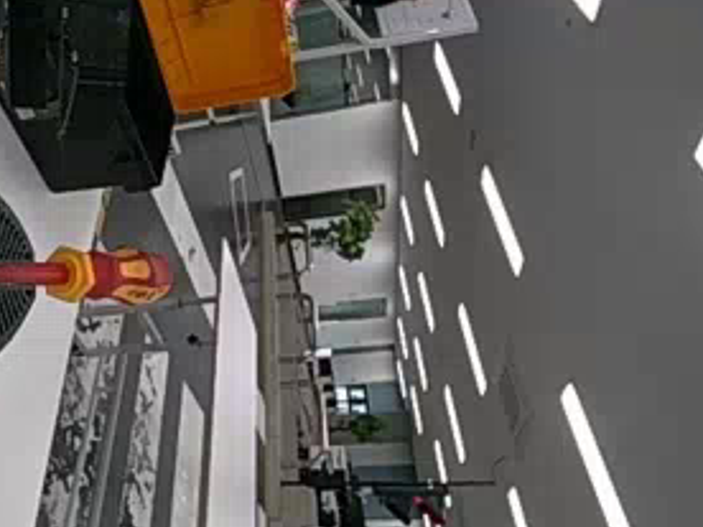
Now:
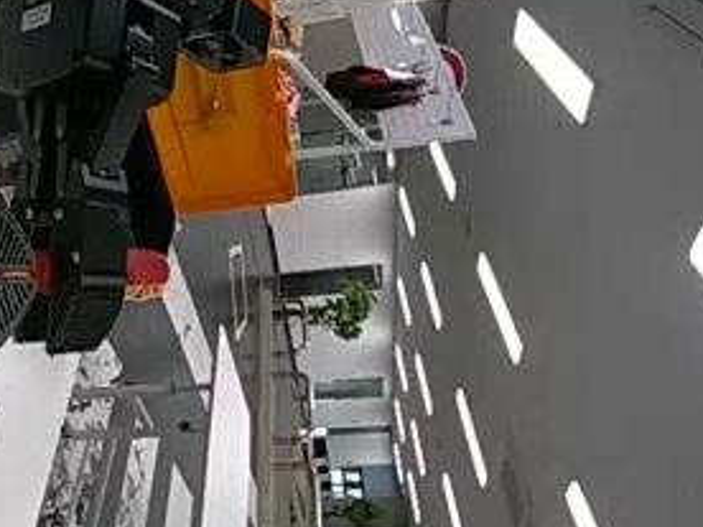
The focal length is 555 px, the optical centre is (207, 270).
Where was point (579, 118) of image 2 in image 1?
[589, 14]
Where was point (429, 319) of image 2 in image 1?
[432, 236]
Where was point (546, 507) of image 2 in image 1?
[541, 410]
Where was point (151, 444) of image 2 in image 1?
[161, 360]
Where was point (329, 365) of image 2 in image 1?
[333, 287]
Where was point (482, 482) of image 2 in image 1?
[482, 391]
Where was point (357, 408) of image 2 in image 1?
[361, 328]
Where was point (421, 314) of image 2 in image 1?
[424, 232]
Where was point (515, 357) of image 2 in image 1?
[517, 270]
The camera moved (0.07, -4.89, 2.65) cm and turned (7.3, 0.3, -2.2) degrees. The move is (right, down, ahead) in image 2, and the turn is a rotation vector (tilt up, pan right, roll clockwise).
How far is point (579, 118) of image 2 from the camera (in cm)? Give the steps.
Same point in image 1: (589, 14)
Lens distortion: small
Without the rotation = (589, 14) rotated by (-7.3, -0.3, 2.2) degrees = (575, 110)
Disparity in y = 110 − 118 = -8 px, too small to triangulate
Depth by eye ≈ 351.6 cm
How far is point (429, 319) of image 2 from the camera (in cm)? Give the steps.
Same point in image 1: (432, 236)
Lens distortion: small
Without the rotation = (432, 236) rotated by (-7.3, -0.3, 2.2) degrees = (429, 315)
Disparity in y = 315 − 319 = -4 px, too small to triangulate
Depth by eye ≈ 880.8 cm
